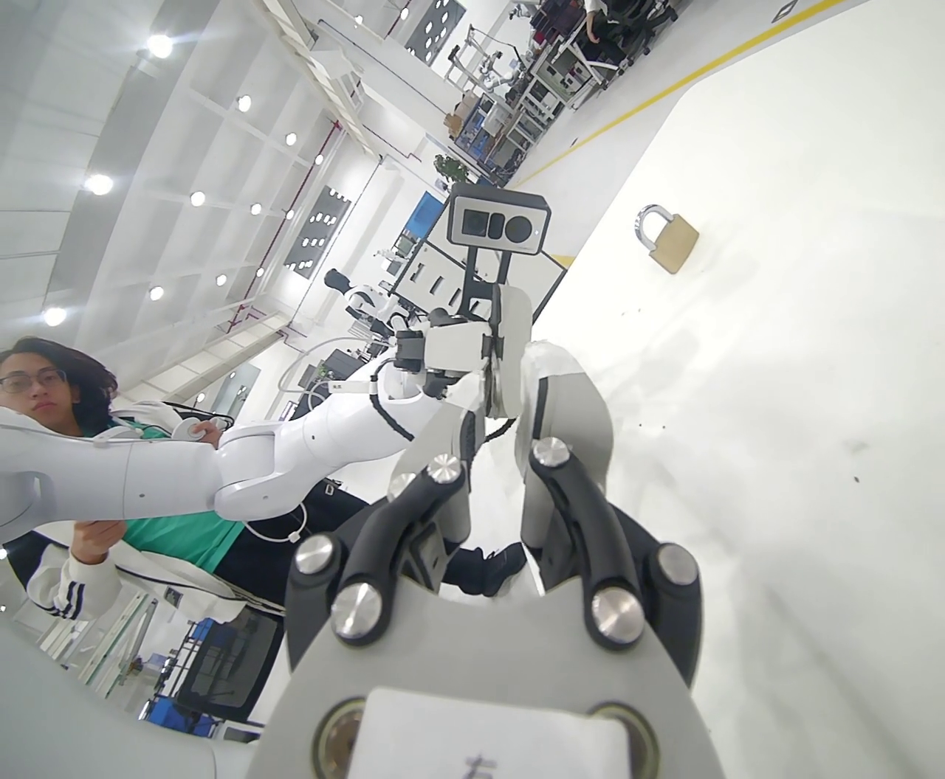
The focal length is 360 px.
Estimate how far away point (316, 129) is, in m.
5.50
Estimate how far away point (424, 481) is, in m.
0.08
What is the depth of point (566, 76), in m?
4.27
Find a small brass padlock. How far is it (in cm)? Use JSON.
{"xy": [674, 244], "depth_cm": 33.6}
